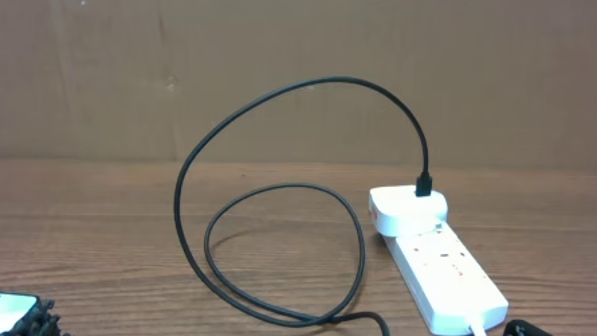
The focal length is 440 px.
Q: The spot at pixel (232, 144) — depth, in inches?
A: About 24.8 inches from the camera.
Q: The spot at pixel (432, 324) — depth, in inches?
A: About 13.2 inches from the camera.
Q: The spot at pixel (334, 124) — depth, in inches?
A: About 24.2 inches from the camera.
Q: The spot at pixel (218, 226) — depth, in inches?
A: About 18.7 inches from the camera.
